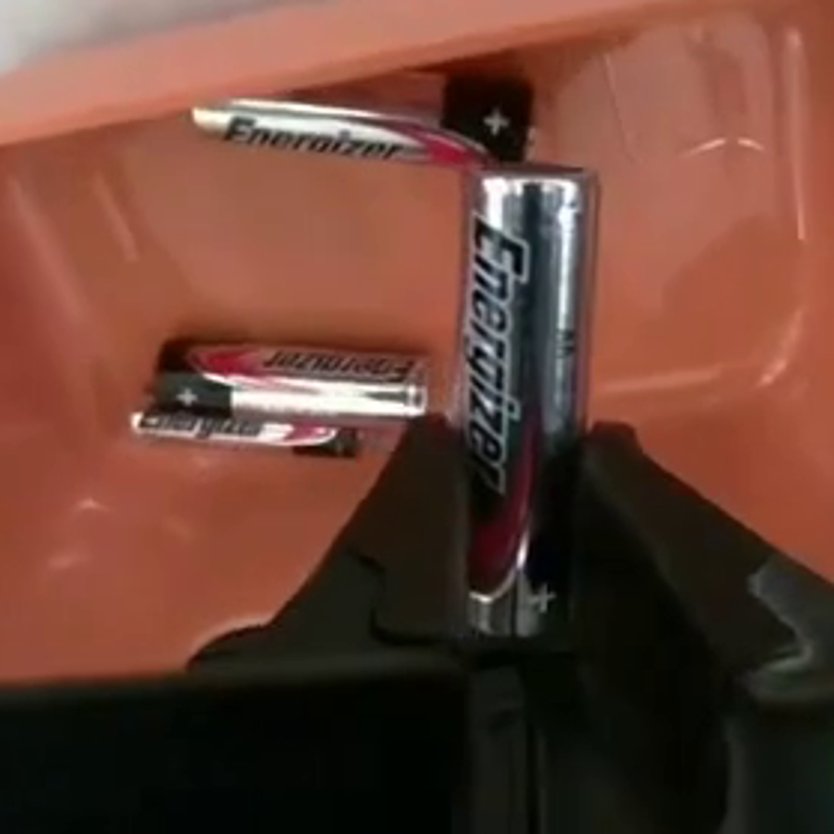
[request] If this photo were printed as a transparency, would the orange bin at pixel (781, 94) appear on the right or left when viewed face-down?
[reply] Left.
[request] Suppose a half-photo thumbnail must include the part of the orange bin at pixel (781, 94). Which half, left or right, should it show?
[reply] Right.
